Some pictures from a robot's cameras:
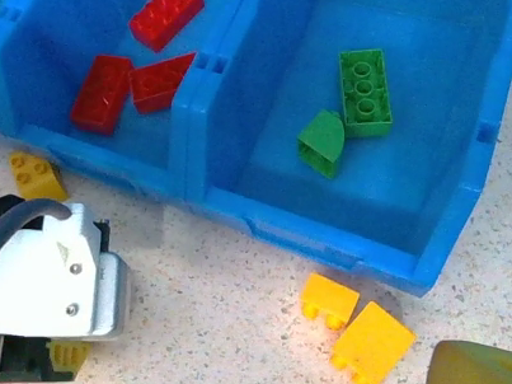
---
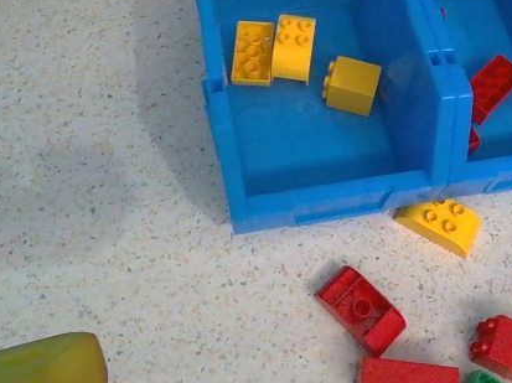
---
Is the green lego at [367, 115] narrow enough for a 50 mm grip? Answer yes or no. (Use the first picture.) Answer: yes
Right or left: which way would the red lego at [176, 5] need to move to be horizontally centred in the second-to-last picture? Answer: right
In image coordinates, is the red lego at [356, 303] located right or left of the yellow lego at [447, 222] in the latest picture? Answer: left
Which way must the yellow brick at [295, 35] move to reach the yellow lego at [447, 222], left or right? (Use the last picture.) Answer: right
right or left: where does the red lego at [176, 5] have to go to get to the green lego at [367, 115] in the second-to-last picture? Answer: right
